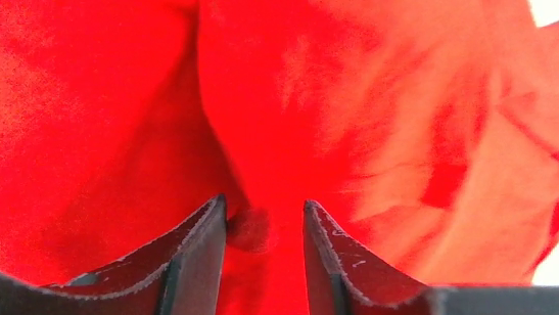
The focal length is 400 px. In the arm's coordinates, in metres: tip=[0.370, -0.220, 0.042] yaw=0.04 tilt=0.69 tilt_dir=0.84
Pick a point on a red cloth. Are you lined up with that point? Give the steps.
Red cloth: pixel (154, 62)
Spot straight below the gripper: (246, 191)
Gap right in the image: about -0.028 m
Gap up in the image: about 0.051 m
Image right, in the arm's axes = (cos(yaw), sin(yaw)) = (cos(0.04), sin(0.04)) = (0.999, 0.040)
Image up, in the arm's axes = (-sin(yaw), cos(yaw)) = (-0.040, 0.999)
Move = gap right * image right + gap up * image up = -0.028 * (0.999, 0.040) + 0.051 * (-0.040, 0.999) = (-0.030, 0.050) m
New position = tip + move = (0.370, -0.220) + (-0.030, 0.050) = (0.340, -0.170) m
Length of the move = sqrt((-0.030)^2 + 0.050^2) = 0.058 m
Lined up (within 0.02 m)? 0.058 >= 0.02, so no
